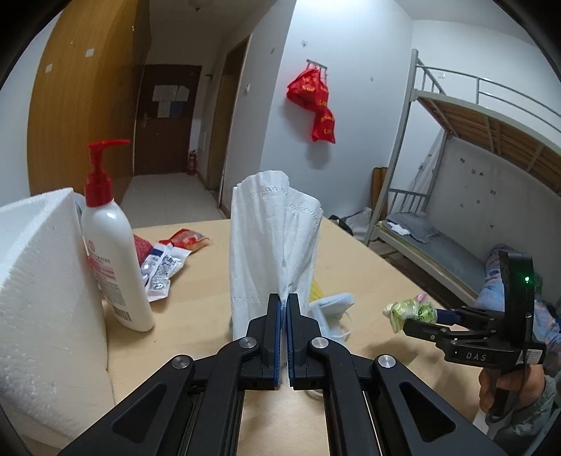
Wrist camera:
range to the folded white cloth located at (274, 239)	12.4 cm
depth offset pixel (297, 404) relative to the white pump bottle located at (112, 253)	2.7 cm
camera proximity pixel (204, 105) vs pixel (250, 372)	Pixel (250, 372)
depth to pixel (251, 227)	13.7 cm
